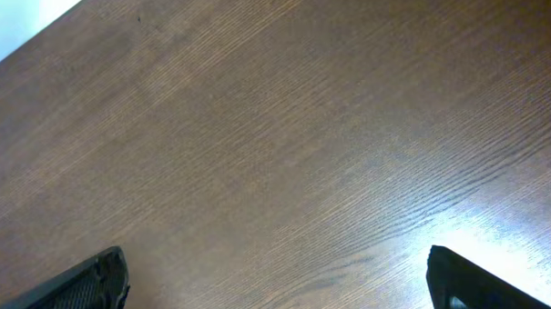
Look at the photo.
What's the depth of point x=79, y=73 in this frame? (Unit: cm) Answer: 33.0
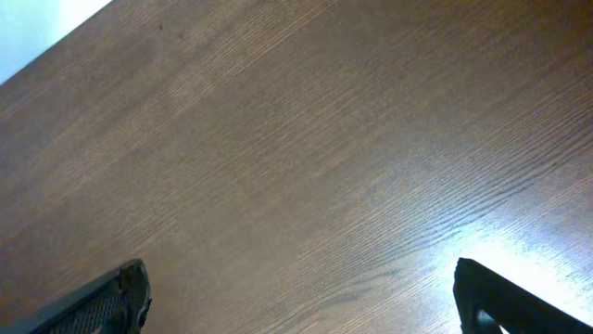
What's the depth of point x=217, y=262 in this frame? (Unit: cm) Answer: 33.3
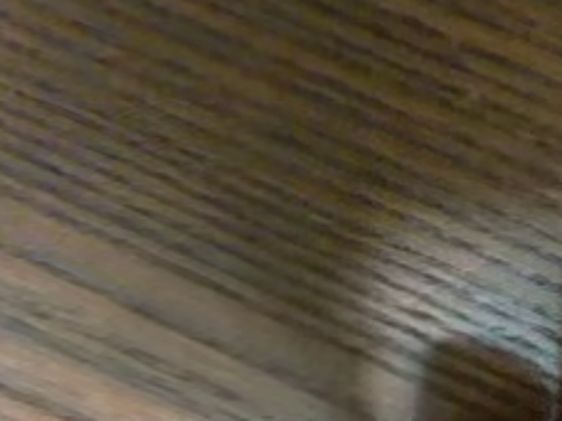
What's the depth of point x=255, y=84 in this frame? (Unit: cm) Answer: 8.0
